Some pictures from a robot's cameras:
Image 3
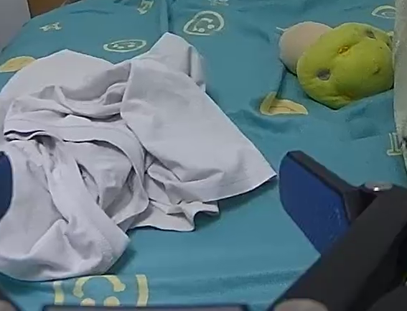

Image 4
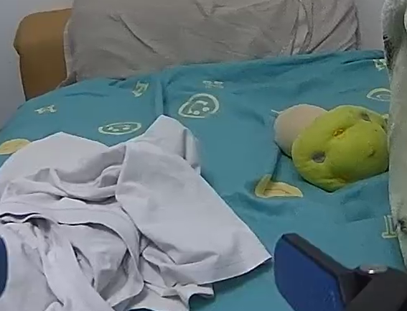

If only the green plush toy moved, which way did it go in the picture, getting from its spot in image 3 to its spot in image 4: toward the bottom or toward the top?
toward the bottom
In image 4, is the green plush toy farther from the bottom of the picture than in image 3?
no
